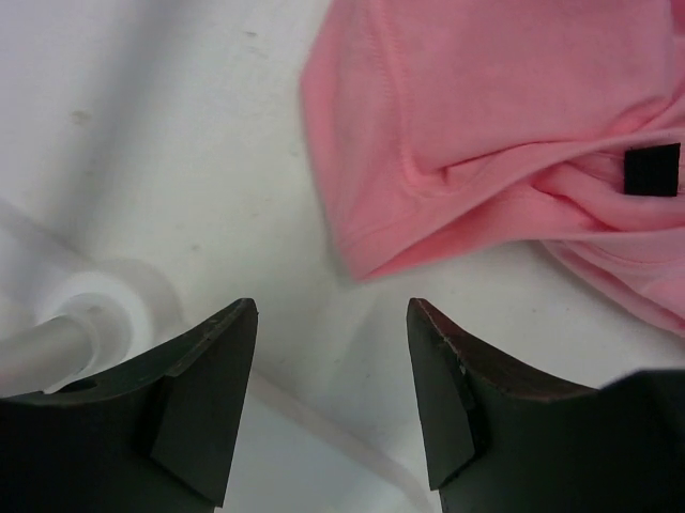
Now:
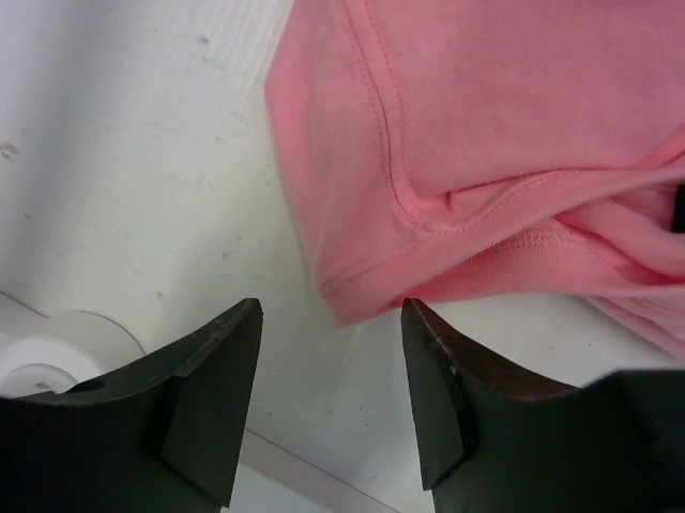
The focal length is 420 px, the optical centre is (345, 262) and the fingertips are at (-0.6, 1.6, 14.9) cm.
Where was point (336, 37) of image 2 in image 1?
[360, 38]
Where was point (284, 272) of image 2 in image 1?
[306, 231]
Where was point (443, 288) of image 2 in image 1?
[443, 245]
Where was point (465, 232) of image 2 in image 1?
[457, 197]
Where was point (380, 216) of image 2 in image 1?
[389, 185]
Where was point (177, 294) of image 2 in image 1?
[210, 248]
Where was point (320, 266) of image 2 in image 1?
[337, 227]
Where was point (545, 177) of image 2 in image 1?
[521, 150]
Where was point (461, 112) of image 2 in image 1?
[457, 99]
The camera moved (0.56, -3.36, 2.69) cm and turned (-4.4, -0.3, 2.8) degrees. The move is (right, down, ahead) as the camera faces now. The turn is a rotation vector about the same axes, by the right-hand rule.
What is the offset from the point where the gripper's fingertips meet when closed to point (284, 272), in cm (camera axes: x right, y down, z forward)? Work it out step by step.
Same point in image 1: (306, 231)
Lens distortion: small
Corrected for the turn = (306, 231) rotated by (4.4, 0.3, -2.8) degrees = (306, 200)
Parallax in y = 200 - 272 = -72 px
Pixels from centre = 200 - 262 = -62 px
Depth = (focal length · move down - pixels from centre · move ahead) / parallax = (420 · (-3.36) - (-62) · 2.69) / (-72) = (-1411.2 - (-166.78)) / (-72) = -1244.42 / (-72) = 17.3 cm
Right of the camera = (x - centre x) · depth / focal length = (284 - 345) · 17.3 / 420 = -2.5 cm
Down from the camera = (y - centre y) · depth / focal length = (272 - 262) · 17.3 / 420 = 0.4 cm
Offset = (right, down, depth) - fingertips = (-2.5, 0.4, 17.3) - (-0.6, 1.6, 14.9) = (-1.9, -1.2, 2.4) cm
Between the fingers? no
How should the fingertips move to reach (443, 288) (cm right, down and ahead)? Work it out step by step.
Same point in image 1: (443, 245)
Lens distortion: small
Corrected for the turn = (443, 245) rotated by (4.4, 0.3, -2.8) degrees = (444, 208)
Parallax in y = 208 - 288 = -80 px
Pixels from centre = 208 - 262 = -54 px
Depth = (focal length · move down - pixels from centre · move ahead) / parallax = (420 · (-3.36) - (-54) · 2.69) / (-80) = (-1411.2 - (-145.26)) / (-80) = -1265.94 / (-80) = 15.8 cm
Right of the camera = (x - centre x) · depth / focal length = (443 - 345) · 15.8 / 420 = 3.7 cm
Down from the camera = (y - centre y) · depth / focal length = (288 - 262) · 15.8 / 420 = 1.0 cm
Offset = (right, down, depth) - fingertips = (3.7, 1.0, 15.8) - (-0.6, 1.6, 14.9) = (4.3, -0.6, 0.9) cm
Between the fingers? maybe
